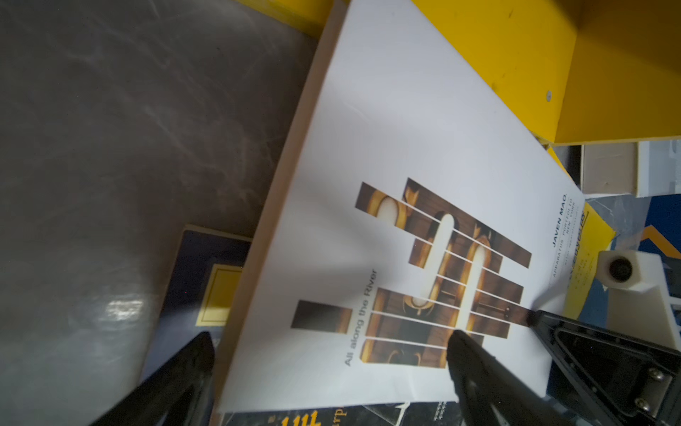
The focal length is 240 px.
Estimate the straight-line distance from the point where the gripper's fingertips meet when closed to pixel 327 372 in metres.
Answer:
0.02

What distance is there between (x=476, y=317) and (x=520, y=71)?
0.19 meters

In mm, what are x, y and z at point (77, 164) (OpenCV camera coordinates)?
(-103, -17, 96)

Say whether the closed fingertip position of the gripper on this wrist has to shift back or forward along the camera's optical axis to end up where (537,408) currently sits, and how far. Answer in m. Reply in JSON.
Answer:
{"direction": "back", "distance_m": 0.034}

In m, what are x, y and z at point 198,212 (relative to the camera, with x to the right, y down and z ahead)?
(-0.066, 0.002, 0.119)

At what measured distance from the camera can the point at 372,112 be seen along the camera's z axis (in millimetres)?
97

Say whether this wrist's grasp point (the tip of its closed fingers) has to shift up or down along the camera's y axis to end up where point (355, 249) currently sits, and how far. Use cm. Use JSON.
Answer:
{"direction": "up", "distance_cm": 3.5}

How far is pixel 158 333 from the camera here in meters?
0.11

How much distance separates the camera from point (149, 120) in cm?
10.4

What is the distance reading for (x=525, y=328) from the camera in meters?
0.19

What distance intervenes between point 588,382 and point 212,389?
9.49 inches

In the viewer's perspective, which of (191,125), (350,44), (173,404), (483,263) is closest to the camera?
(173,404)

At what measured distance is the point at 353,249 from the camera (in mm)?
101

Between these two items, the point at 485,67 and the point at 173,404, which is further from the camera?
the point at 485,67

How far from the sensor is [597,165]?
0.26 meters

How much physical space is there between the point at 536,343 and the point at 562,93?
222mm

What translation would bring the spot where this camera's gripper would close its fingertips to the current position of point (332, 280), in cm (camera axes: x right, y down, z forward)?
(0.1, -2.4, 0.4)

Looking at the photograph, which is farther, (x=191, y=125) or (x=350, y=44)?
(x=191, y=125)

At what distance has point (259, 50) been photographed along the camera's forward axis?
0.12 metres

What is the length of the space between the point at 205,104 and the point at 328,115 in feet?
0.21

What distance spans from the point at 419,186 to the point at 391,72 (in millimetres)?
48

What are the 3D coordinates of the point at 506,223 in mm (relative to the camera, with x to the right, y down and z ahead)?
(114, 9, 155)

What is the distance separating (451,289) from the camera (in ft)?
0.45

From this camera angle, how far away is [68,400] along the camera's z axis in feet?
0.35

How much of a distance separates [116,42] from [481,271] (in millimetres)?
212

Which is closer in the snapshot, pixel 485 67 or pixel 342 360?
pixel 342 360

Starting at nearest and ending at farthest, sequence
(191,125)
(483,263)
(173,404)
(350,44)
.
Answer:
(173,404) < (350,44) < (191,125) < (483,263)
